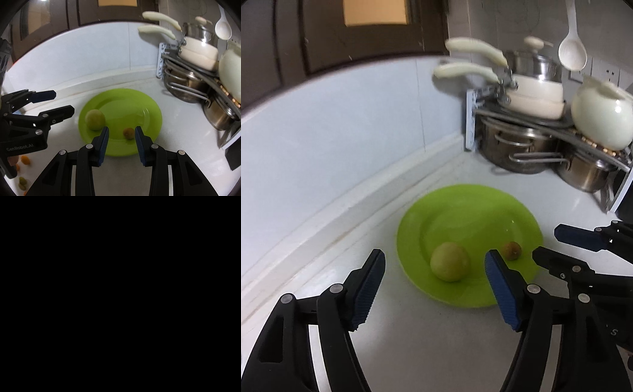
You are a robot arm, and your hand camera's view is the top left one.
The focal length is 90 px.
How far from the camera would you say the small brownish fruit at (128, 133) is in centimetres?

About 18.9 cm

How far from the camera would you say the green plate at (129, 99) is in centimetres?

About 29.5 cm

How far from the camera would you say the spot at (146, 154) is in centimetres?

About 6.9 cm

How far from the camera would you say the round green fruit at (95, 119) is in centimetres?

About 19.9 cm

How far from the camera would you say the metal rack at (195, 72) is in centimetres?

About 18.9 cm

